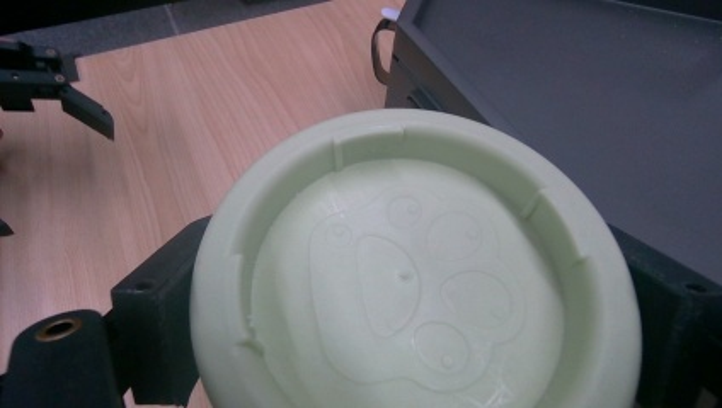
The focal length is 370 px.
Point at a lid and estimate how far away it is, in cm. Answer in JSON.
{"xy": [412, 283], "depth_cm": 7.0}
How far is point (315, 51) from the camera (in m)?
0.42
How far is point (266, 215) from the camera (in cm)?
7.3
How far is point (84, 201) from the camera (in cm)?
29.9
